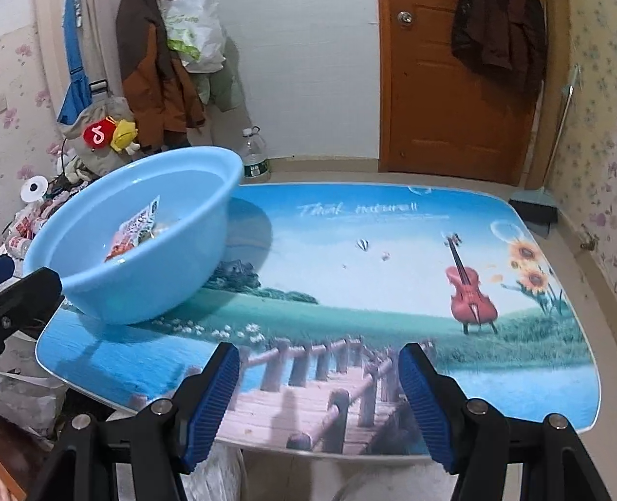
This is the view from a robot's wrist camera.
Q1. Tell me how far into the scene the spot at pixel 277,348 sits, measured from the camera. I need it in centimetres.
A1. 22.2cm

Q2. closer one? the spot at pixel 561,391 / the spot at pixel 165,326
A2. the spot at pixel 561,391

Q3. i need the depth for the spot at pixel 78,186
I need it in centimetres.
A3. 91.1cm

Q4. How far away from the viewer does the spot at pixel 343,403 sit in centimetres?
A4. 18.2cm

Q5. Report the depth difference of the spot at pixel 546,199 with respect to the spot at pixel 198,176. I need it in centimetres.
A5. 77.1cm

